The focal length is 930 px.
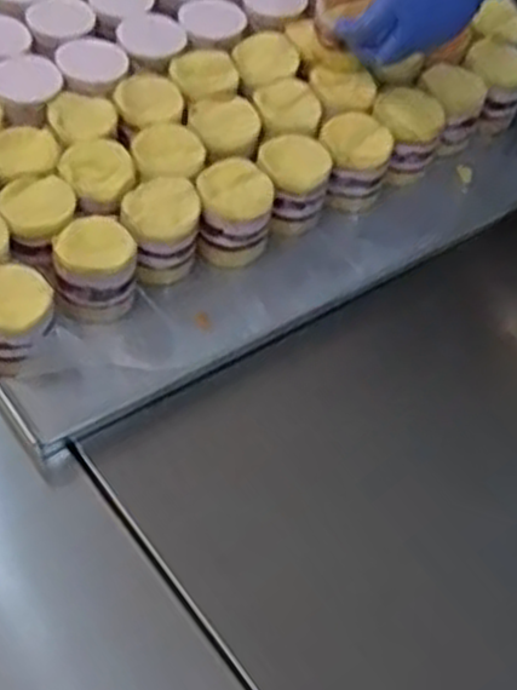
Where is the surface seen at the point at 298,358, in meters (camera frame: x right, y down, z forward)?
(0.029, 0.012, 0.722)

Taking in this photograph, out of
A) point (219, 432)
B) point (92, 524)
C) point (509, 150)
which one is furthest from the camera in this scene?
point (509, 150)

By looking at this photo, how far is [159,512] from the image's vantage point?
2.168 feet

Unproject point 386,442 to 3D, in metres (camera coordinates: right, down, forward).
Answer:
(0.100, 0.078, 0.742)

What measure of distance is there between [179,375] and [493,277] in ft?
0.923

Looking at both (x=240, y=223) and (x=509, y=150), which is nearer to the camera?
(x=240, y=223)

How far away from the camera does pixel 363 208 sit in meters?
0.792

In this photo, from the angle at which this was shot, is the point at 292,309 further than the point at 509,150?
No

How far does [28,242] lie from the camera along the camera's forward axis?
663mm

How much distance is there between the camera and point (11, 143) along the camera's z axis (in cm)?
71.4

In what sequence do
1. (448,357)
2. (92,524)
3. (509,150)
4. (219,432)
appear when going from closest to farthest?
(92,524), (219,432), (448,357), (509,150)

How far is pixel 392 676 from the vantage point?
27.30 inches

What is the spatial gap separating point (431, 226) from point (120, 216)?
0.885 feet

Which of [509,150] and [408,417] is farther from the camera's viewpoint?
[509,150]

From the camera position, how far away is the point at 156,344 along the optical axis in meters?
0.682

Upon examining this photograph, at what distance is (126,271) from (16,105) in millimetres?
196

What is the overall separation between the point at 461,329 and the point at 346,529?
186 millimetres

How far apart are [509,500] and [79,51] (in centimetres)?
50.6

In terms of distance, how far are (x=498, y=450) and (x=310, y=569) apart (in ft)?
0.591

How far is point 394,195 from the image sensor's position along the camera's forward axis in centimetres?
80.4

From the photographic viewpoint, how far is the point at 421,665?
696mm

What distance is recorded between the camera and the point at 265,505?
0.701 metres

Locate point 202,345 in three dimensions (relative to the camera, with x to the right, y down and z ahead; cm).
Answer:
(-4.2, 0.1, 67.8)
